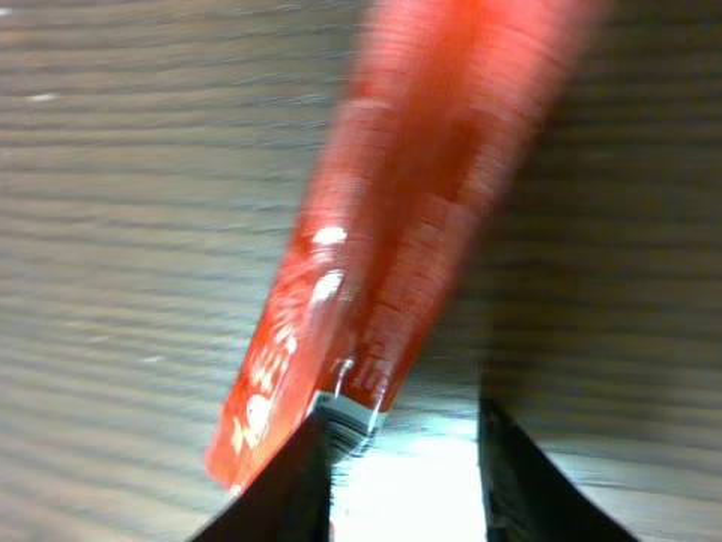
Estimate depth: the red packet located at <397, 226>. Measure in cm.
Around 8.5 cm
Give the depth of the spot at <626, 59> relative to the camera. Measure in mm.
Around 73 mm
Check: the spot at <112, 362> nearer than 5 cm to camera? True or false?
False
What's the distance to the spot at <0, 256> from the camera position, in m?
Around 0.115 m
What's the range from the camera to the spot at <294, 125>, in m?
Around 0.089 m
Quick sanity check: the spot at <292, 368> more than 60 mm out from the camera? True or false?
True
